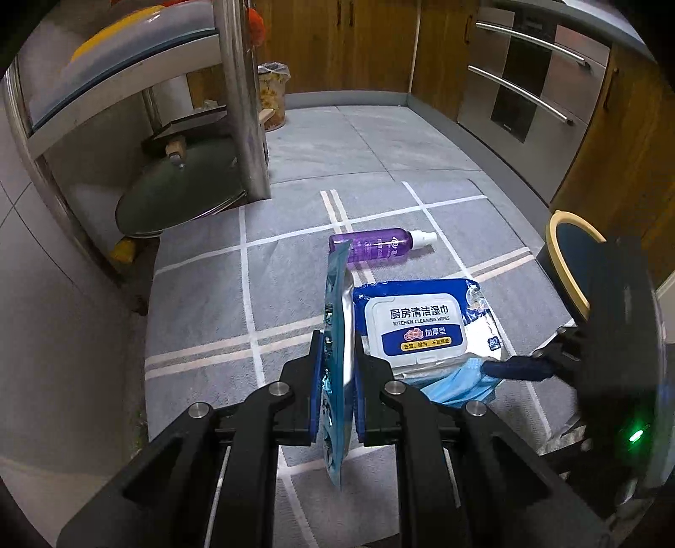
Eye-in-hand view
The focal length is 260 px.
**Question:** I'd like to know the distance between the spot at pixel x=369, y=108 and the spot at pixel x=275, y=278. Answer in meters.
**Answer:** 1.366

**Question:** I'd like to know the distance between the spot at pixel x=242, y=396 and the spot at pixel x=178, y=156. Answer in meters.
**Answer:** 0.404

**Question:** I'd like to know the distance between the spot at pixel x=365, y=207 and the spot at pixel x=364, y=159. Answer in meters.
**Answer:** 0.607

